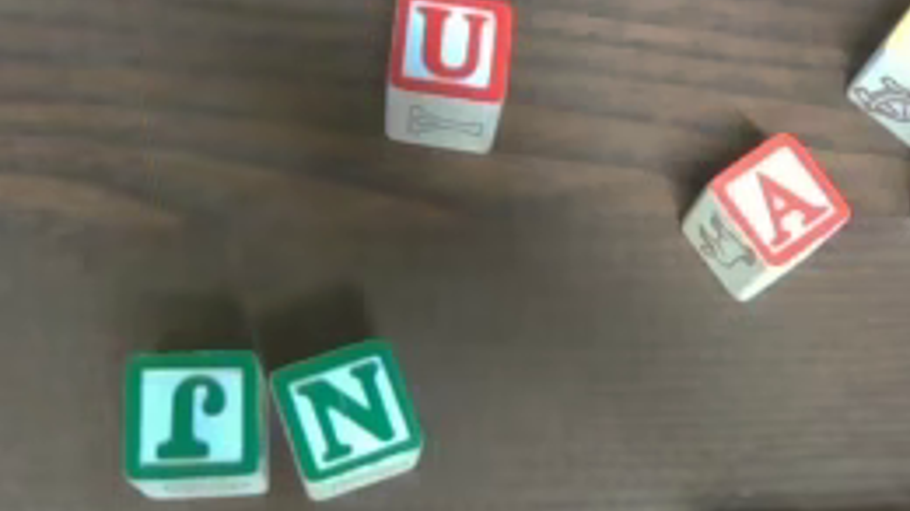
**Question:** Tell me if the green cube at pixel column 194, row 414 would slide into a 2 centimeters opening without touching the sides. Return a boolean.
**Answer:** False

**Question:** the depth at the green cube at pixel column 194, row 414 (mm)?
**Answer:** Roughly 262 millimeters

